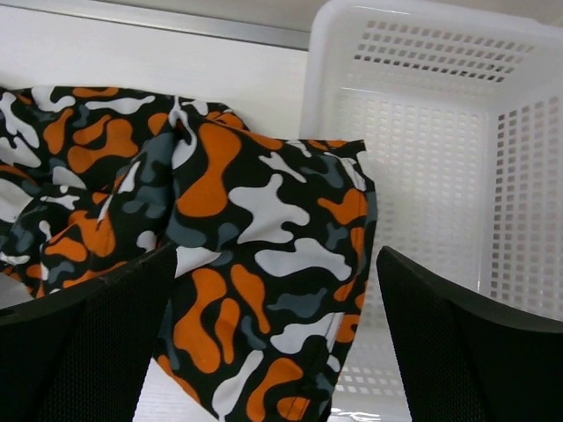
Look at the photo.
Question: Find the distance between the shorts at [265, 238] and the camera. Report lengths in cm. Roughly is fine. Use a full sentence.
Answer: From the lens, the shorts at [265, 238] is about 22 cm away.

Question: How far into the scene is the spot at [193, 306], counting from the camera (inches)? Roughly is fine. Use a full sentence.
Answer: Measured from the camera, the spot at [193, 306] is 9 in away.

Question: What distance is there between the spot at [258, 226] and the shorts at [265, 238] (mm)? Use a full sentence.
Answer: The shorts at [265, 238] lies at a distance from the spot at [258, 226] of about 13 mm.

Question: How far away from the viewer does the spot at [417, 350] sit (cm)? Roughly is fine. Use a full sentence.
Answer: Seen from the camera, the spot at [417, 350] lies at a depth of 10 cm.

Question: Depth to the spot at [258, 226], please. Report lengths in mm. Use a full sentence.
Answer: The depth of the spot at [258, 226] is 208 mm.

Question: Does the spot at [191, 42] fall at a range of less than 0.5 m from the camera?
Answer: Yes.

